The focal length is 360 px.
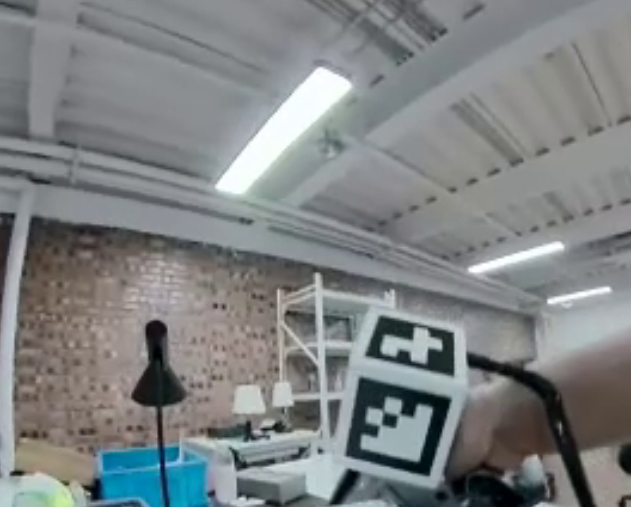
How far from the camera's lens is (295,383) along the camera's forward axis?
3.213 metres

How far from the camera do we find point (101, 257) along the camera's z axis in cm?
271.2

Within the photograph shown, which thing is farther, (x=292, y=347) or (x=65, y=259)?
(x=292, y=347)

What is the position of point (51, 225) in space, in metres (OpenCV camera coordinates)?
(-1.986, -0.286, 2.565)

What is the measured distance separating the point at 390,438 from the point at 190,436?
9.539 feet

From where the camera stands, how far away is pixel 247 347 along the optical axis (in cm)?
312.9

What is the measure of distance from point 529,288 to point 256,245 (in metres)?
4.314

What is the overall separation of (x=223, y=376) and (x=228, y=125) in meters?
1.970

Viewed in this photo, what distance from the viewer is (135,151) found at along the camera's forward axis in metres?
2.924

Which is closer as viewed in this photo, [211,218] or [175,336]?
[175,336]

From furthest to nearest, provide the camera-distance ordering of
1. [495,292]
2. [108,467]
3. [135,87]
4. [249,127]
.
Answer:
[495,292] → [249,127] → [135,87] → [108,467]

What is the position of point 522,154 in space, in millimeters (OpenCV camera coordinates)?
(1839, -990, 3033)

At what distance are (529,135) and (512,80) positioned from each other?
2.315ft

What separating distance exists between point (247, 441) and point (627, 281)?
18.470ft

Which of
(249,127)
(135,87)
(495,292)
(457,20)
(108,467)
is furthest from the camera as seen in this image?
(495,292)

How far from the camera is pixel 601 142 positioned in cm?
252.3

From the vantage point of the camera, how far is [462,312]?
5176mm

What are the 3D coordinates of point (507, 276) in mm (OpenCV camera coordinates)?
(2919, 254, 5058)

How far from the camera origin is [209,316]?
9.982ft

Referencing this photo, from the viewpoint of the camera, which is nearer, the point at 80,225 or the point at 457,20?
the point at 457,20

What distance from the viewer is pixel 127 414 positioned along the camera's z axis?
238.5 cm

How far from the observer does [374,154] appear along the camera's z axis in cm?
252.8

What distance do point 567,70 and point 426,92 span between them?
1111 mm
